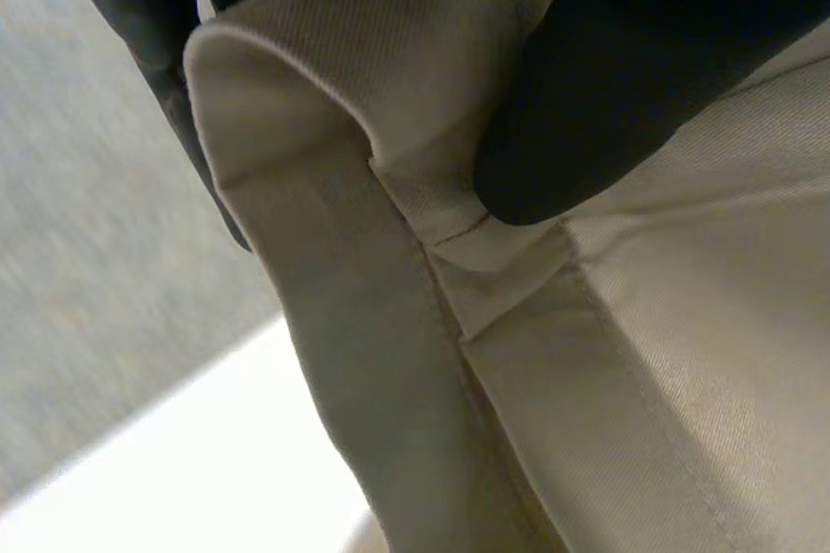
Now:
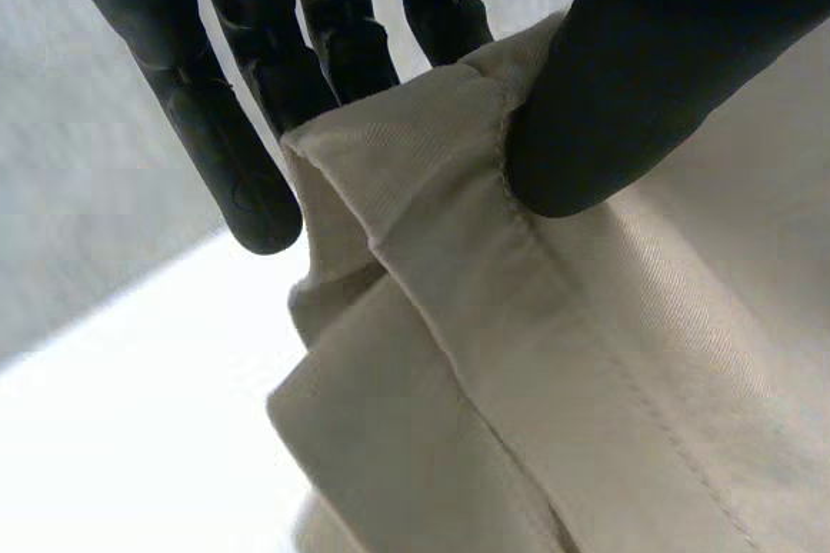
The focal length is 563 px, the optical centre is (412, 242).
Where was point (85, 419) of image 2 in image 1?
[173, 493]
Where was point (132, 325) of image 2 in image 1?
[214, 397]
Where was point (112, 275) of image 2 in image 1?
[195, 349]
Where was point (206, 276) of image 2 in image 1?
[282, 348]
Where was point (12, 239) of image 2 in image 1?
[108, 319]
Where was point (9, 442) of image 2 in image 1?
[105, 515]
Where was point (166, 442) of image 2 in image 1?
[249, 517]
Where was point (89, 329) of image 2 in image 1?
[175, 402]
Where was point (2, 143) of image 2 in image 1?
[100, 232]
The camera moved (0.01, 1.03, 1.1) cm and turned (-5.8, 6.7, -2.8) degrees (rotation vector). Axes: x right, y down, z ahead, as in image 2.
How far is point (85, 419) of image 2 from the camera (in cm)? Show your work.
In image 1: (173, 493)
Lens distortion: small
With the camera's turn undone = (173, 493) rotated by (5.8, -6.7, 2.8) degrees = (91, 426)
Disparity in y = 426 - 419 = 7 px, too small to triangulate
Depth ~ 48.2 cm
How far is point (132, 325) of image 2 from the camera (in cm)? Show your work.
In image 1: (214, 397)
Lens distortion: small
With the camera's turn undone = (214, 397) rotated by (5.8, -6.7, 2.8) degrees = (136, 332)
Disparity in y = 332 - 325 = 7 px, too small to triangulate
Depth ~ 60.4 cm
